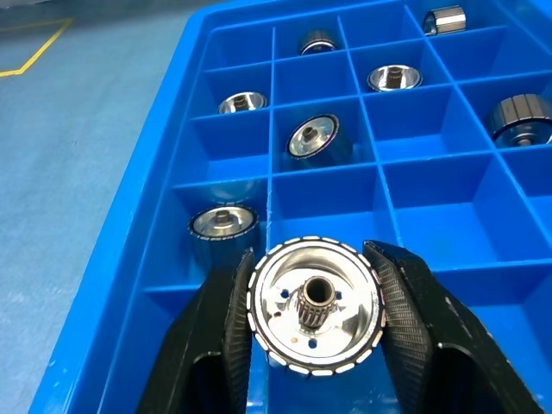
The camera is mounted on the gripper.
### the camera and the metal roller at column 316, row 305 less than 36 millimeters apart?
No

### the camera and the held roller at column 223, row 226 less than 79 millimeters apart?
No

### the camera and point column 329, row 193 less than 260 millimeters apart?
Yes

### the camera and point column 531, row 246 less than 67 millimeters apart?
No

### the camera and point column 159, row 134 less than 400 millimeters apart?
Yes

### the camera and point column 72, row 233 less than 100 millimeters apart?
No

